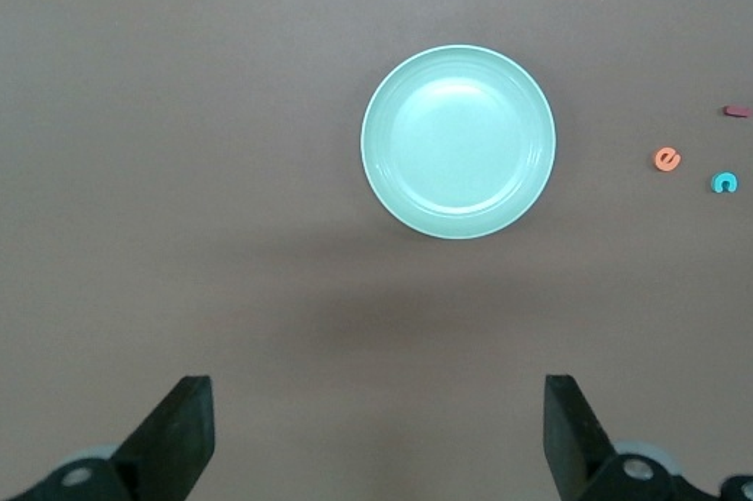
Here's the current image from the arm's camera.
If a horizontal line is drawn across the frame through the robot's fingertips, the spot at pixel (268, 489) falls below it.
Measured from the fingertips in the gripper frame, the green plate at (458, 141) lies 5.4 cm to the right, 6.1 cm up and 43.3 cm forward.
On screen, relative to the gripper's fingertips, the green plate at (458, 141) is higher.
